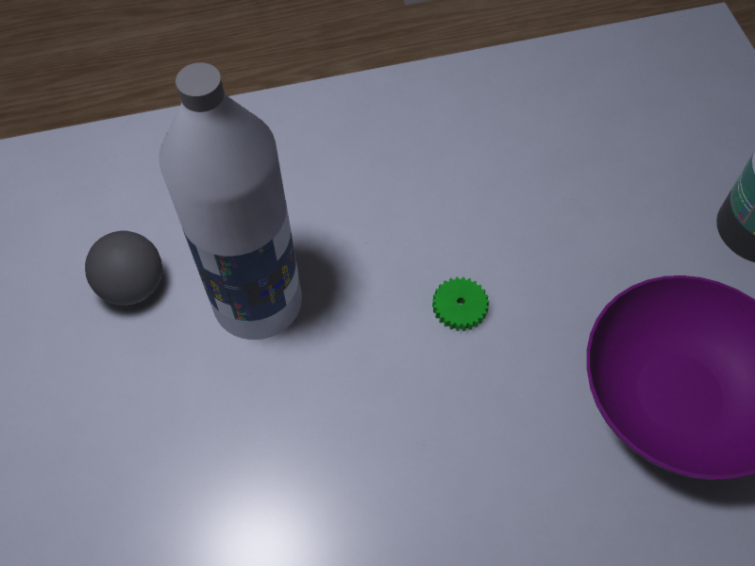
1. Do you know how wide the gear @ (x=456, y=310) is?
5.4 centimetres
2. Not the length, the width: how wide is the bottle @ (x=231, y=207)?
8.4 centimetres
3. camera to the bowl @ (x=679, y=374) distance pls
80.0 centimetres
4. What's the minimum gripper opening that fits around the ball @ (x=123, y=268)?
6.9 centimetres
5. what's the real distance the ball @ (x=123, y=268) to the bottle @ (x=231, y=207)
20.6 centimetres
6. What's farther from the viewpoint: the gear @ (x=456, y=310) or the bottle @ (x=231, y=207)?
the gear
